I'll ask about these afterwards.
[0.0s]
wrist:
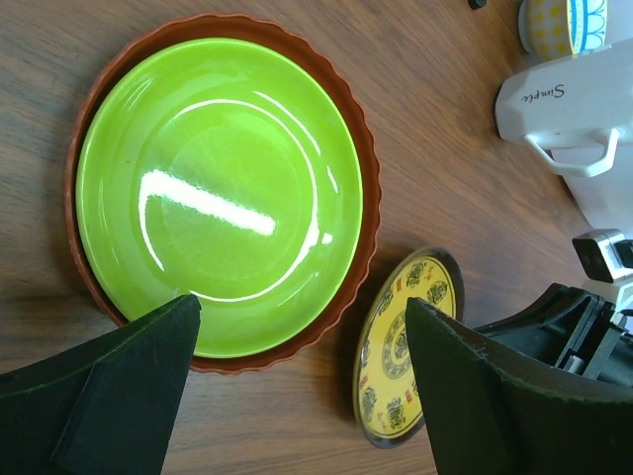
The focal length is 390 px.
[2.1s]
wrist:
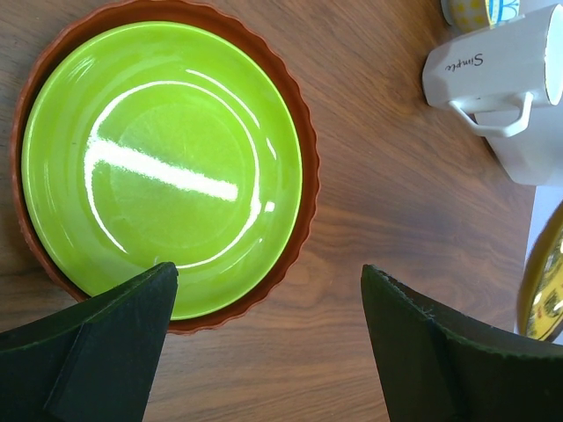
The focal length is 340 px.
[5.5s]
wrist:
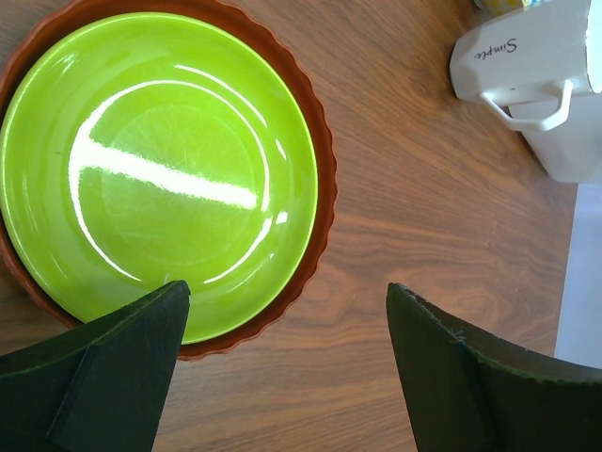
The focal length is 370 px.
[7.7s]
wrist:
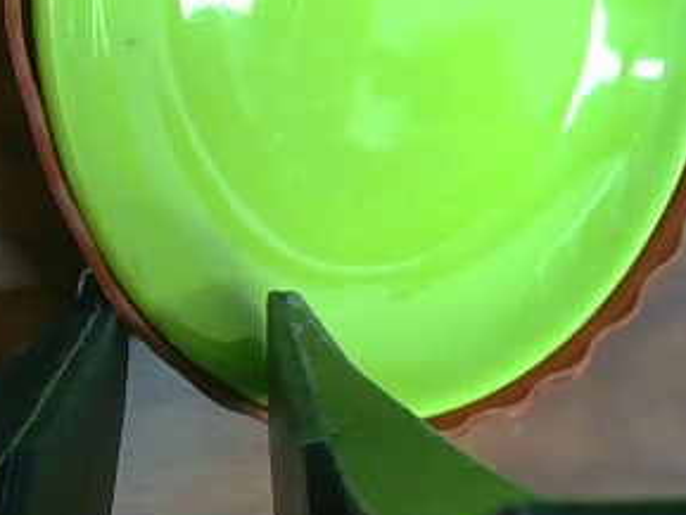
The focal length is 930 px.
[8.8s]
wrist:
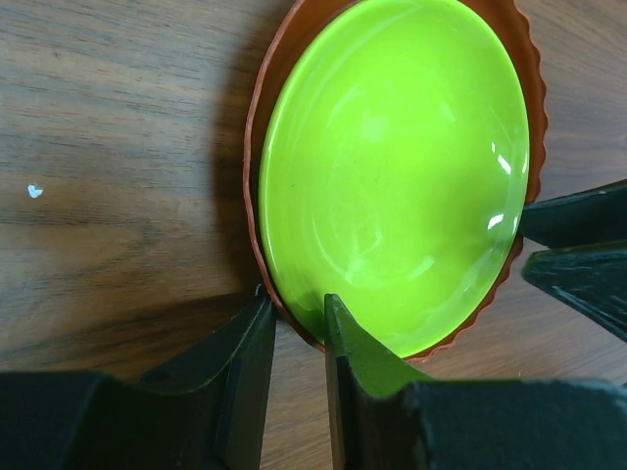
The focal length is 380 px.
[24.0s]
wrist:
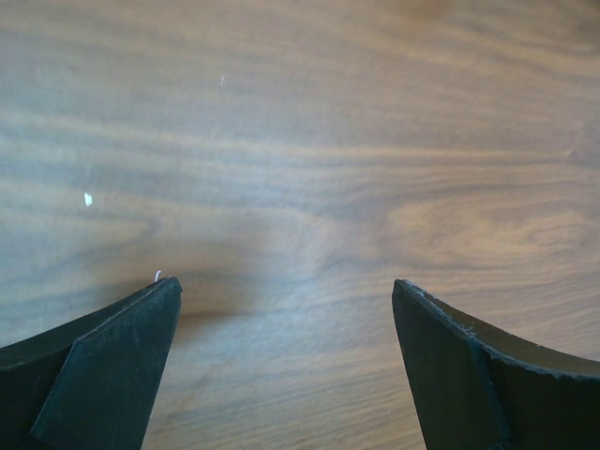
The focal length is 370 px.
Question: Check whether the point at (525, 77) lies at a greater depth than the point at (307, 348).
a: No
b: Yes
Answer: b: Yes

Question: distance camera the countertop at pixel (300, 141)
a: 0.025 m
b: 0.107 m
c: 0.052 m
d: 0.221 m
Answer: d: 0.221 m

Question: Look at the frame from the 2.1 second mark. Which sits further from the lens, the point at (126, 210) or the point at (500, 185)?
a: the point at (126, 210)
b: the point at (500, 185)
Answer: b: the point at (500, 185)

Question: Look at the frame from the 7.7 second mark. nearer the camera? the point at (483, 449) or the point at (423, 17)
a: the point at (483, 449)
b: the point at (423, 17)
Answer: b: the point at (423, 17)

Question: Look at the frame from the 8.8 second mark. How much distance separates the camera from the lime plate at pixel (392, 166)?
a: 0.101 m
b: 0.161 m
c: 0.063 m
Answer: b: 0.161 m

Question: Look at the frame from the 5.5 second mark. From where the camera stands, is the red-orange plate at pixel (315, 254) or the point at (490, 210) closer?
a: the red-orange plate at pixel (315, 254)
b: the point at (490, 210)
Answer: a: the red-orange plate at pixel (315, 254)

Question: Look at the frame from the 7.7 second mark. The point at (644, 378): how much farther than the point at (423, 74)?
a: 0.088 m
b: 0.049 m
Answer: a: 0.088 m

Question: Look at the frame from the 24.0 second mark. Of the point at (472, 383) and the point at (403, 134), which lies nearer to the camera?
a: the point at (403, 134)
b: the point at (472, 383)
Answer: b: the point at (472, 383)

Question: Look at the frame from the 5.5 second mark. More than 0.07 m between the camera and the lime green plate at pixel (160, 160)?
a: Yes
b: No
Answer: a: Yes

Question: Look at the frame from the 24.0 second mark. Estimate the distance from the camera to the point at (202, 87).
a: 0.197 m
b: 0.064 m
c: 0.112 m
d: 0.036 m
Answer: a: 0.197 m

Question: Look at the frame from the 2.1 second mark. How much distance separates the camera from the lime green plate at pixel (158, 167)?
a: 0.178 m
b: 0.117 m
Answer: a: 0.178 m

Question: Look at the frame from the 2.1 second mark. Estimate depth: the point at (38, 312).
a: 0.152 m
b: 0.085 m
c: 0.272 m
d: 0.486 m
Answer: a: 0.152 m

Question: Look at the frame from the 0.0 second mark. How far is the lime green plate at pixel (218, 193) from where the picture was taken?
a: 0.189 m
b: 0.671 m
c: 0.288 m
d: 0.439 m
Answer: a: 0.189 m

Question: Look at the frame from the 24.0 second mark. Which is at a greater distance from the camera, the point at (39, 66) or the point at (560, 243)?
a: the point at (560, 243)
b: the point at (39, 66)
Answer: a: the point at (560, 243)

